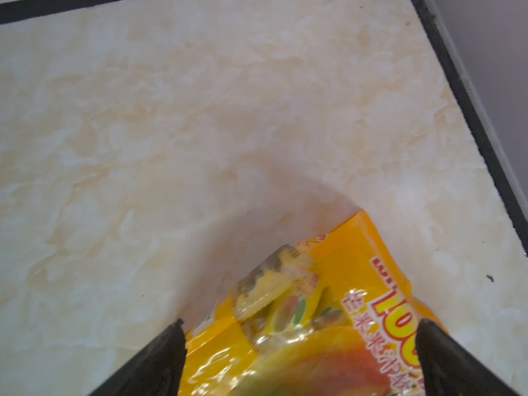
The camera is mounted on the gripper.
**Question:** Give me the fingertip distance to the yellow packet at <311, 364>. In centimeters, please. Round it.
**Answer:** 5 centimeters

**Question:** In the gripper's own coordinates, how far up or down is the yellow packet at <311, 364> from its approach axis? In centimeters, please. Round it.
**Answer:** down: 4 centimeters

